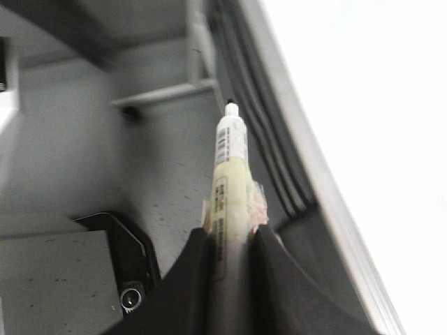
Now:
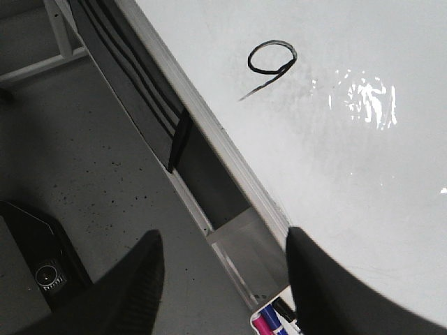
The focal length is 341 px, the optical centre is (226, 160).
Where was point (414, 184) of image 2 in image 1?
out of view
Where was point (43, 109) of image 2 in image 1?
[162, 130]
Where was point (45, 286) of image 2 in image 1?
[127, 309]
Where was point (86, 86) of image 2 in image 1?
[204, 115]
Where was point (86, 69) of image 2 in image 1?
[207, 99]
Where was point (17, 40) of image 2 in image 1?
[155, 63]
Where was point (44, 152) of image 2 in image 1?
[154, 171]
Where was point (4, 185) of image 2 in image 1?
[114, 195]
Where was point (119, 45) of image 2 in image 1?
[256, 110]
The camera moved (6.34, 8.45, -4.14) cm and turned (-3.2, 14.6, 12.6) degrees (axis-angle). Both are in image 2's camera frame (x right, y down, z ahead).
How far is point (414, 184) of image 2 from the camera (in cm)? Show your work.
Same point in image 1: out of view, so can't triangulate
Depth by eye ≈ 26.0 cm
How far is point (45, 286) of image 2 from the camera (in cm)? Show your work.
Same point in image 1: (127, 309)
Lens distortion: small
Without the rotation = (127, 309) rotated by (3.2, -14.6, -12.6) degrees = (65, 330)
Parallax in y = 330 − 286 = 44 px
Pixels from centre = 330 − 160 = 170 px
Depth = (focal length × move down − pixels from centre × move ahead) / parallax = (341 × 8.45 − 170 × (-4.14)) / 44 = (2881.45 − (-703.8)) / 44 = 3585.25 / 44 = 81.5 cm
